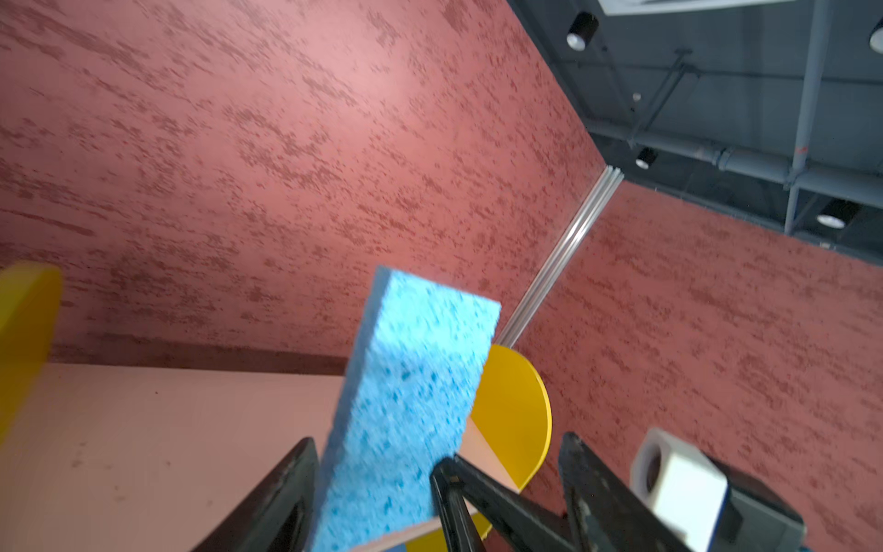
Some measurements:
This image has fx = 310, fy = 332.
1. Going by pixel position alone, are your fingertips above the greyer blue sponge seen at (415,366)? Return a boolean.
false
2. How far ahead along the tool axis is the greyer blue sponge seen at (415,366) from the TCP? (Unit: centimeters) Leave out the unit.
5.1
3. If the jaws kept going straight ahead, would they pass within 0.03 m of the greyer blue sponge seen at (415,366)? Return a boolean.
true
